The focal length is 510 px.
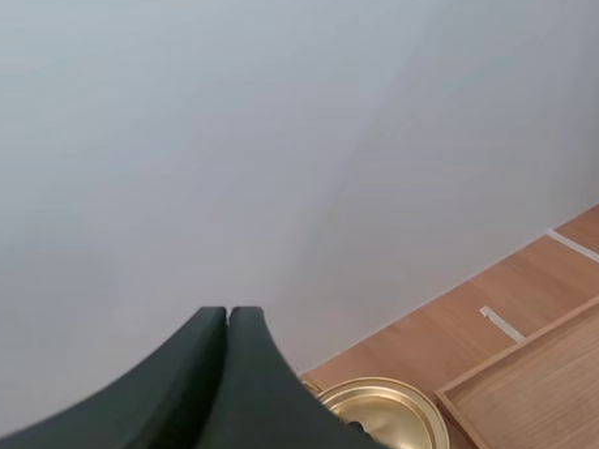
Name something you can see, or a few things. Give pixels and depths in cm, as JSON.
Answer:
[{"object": "pot", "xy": [399, 418], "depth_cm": 51.6}]

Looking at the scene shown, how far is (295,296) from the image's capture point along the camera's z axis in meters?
0.653

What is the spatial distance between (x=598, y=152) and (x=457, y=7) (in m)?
0.329

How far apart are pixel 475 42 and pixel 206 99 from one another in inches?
12.71

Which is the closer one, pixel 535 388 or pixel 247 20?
pixel 247 20

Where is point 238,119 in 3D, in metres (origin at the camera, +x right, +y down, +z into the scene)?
(-0.065, -0.111, 0.530)

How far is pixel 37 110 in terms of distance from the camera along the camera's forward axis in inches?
18.00

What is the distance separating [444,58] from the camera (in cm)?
58.4

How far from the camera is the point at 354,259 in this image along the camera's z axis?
25.93 inches

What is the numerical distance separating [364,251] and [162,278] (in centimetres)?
25.4

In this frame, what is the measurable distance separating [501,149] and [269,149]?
31.8cm

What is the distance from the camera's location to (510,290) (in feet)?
2.279

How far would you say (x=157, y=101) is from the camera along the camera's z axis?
49.3 cm

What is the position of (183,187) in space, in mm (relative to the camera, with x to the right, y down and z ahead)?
(-125, -40, 540)

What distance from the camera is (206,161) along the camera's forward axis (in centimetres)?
53.7

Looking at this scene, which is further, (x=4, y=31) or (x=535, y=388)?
(x=535, y=388)

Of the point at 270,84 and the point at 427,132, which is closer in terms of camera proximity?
the point at 270,84

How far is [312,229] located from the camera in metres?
0.619
